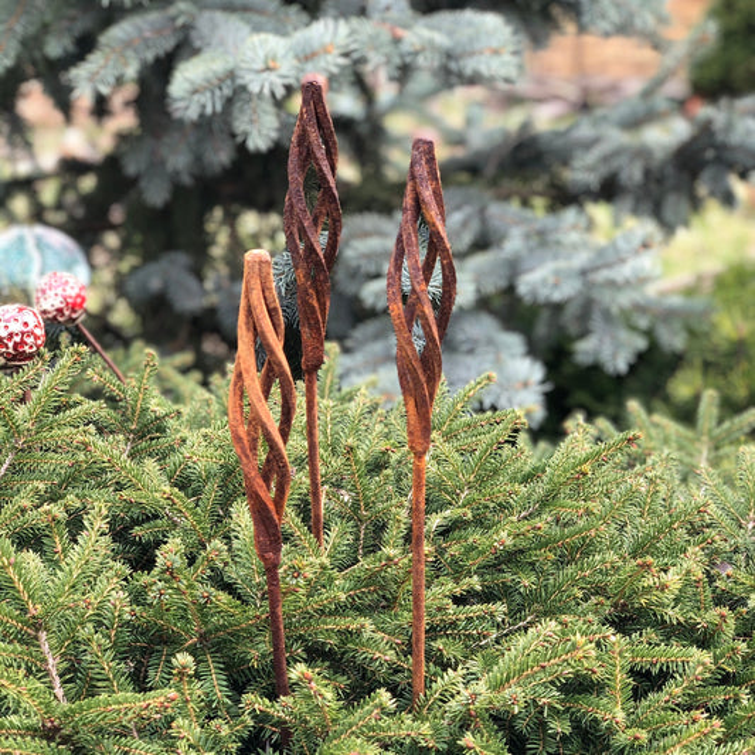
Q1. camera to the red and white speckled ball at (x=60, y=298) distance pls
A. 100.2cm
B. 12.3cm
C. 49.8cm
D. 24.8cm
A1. A. 100.2cm

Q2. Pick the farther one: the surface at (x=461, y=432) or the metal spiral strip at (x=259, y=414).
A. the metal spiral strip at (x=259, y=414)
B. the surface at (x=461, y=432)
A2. B. the surface at (x=461, y=432)

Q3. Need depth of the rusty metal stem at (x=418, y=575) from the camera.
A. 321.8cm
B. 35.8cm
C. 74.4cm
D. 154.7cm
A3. C. 74.4cm

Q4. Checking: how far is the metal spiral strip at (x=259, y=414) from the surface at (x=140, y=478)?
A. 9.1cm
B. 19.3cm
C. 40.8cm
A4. B. 19.3cm

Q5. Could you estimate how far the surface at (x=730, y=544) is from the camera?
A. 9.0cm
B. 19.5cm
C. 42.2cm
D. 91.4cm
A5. D. 91.4cm

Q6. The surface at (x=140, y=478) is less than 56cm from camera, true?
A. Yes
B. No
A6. B. No

